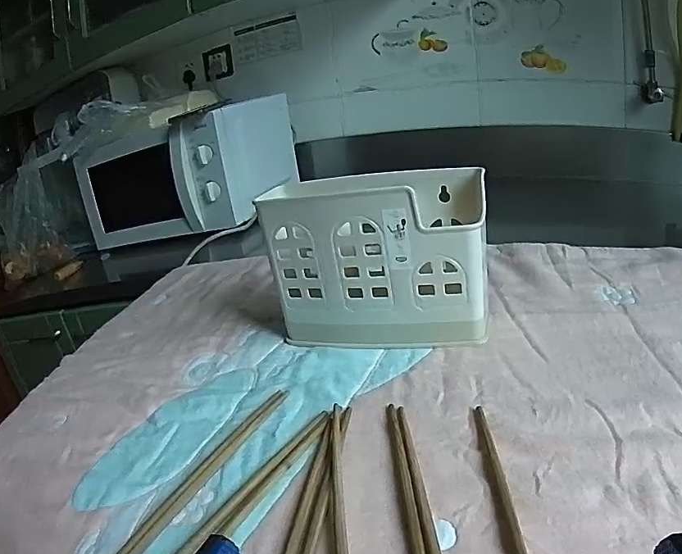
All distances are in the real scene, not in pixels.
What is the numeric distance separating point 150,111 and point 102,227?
0.970ft

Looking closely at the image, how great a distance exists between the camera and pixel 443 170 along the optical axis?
438mm

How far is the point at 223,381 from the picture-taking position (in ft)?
1.499

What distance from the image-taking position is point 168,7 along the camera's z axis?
0.906 meters

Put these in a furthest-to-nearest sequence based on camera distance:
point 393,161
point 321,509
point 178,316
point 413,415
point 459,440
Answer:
point 393,161, point 178,316, point 413,415, point 459,440, point 321,509

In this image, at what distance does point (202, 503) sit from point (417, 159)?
1.013 m

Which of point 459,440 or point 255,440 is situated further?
point 255,440

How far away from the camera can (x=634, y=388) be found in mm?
327

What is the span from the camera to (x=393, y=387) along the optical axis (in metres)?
0.392

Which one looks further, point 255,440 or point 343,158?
point 343,158

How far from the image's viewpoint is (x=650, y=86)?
0.921 meters

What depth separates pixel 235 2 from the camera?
35.53 inches

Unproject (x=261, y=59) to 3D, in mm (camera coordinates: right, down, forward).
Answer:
(-226, -572, 1225)

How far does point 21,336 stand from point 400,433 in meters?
1.182

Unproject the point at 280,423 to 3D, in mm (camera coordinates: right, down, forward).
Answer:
(-48, 110, 377)

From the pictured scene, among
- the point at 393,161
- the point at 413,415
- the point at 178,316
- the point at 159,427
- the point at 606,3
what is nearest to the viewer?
the point at 413,415

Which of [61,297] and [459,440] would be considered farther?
[61,297]

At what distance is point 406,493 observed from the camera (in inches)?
10.96

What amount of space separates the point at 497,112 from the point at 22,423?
1.083m

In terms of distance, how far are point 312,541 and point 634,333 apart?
0.331 metres

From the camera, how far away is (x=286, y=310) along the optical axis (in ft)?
1.593

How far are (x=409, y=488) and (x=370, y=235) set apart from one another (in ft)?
0.686

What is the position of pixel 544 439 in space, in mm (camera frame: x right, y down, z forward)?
(134, 105, 301)
